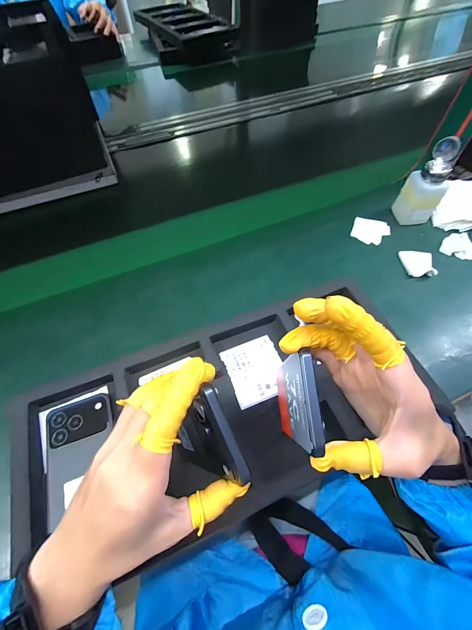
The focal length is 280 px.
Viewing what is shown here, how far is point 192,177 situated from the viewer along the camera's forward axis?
4.061 feet

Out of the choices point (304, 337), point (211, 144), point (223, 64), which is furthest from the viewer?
point (211, 144)

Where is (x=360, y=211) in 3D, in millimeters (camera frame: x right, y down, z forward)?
(244, -202, 542)

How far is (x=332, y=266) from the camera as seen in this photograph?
440mm

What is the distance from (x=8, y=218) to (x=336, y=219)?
0.787 metres

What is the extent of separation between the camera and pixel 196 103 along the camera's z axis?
6.988ft

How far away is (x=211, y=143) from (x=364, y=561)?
140.5cm

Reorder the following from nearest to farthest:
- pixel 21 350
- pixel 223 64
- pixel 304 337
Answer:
pixel 304 337 < pixel 21 350 < pixel 223 64

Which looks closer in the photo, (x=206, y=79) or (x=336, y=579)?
(x=336, y=579)

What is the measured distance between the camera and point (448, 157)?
0.437 meters

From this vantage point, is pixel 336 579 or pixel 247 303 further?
pixel 247 303

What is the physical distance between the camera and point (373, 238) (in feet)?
1.639

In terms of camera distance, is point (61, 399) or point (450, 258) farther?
point (450, 258)

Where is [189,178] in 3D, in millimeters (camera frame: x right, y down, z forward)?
(-204, -604, 1228)

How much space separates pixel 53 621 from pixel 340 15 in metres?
2.590

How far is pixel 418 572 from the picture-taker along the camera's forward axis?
24.7 centimetres

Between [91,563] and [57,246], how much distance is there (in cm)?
85.2

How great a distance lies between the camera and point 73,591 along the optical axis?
172 millimetres

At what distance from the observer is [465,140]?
48.8cm

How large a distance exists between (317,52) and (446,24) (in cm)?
80.6

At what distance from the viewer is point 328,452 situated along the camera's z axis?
0.197 m

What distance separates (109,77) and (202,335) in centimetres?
114.3

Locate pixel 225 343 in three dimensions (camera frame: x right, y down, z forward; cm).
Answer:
(-1.5, 4.0, 39.2)
